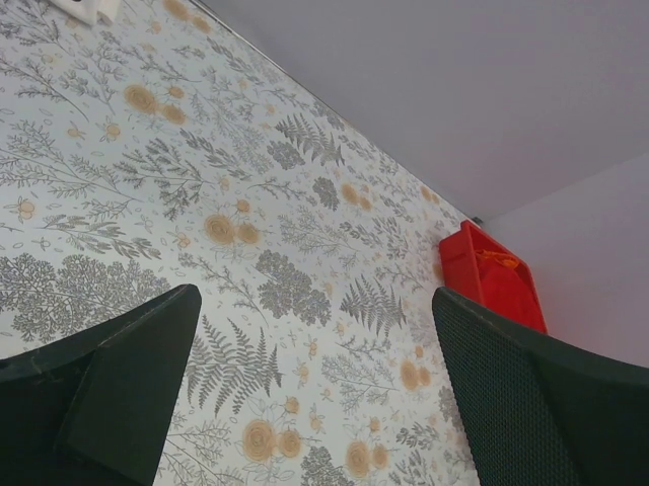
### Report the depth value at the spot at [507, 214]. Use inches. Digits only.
42.1

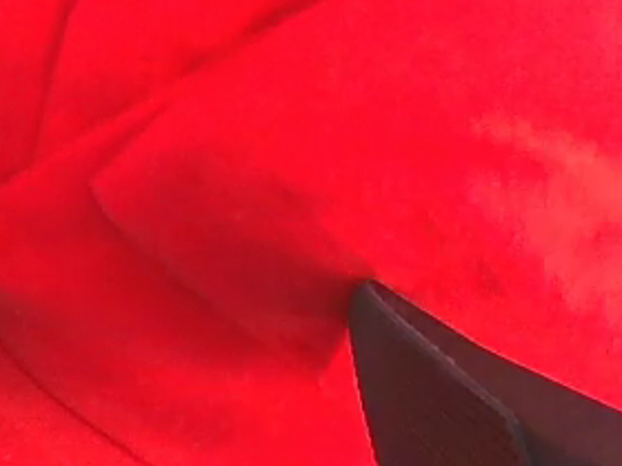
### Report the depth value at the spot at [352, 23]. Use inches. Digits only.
5.1

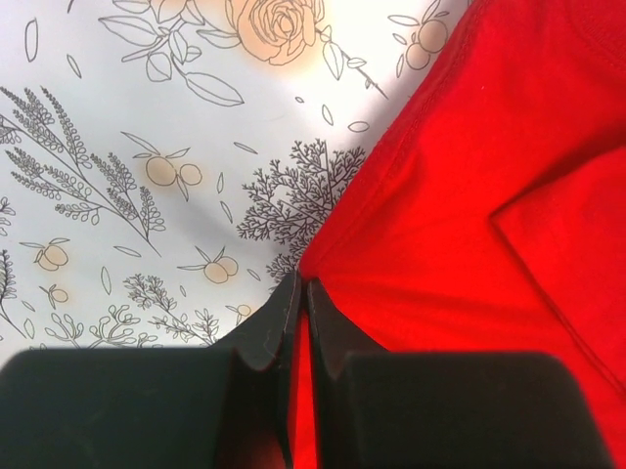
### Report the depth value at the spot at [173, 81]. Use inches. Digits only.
5.1

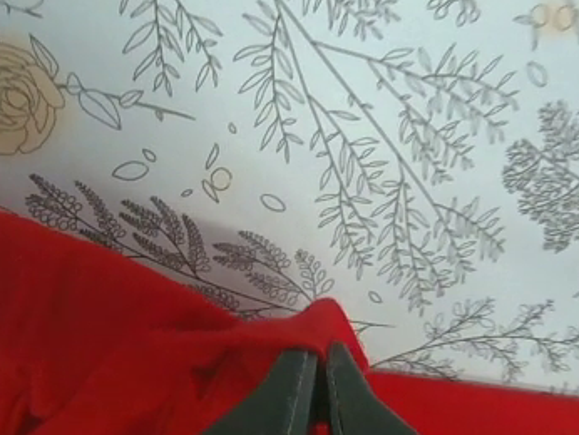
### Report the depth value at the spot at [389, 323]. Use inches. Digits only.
8.3

